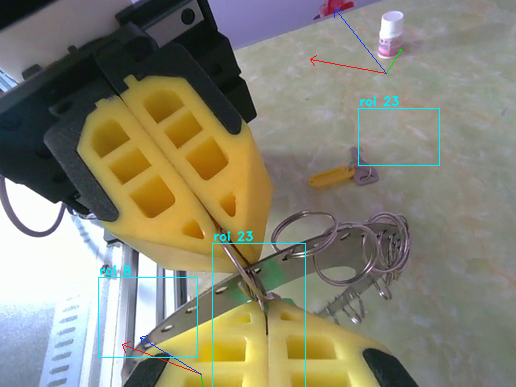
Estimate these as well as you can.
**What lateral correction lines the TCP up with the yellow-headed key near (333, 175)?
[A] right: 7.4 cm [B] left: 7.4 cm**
[A]

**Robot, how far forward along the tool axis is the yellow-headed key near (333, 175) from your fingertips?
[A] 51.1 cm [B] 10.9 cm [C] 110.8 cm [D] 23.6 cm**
[D]

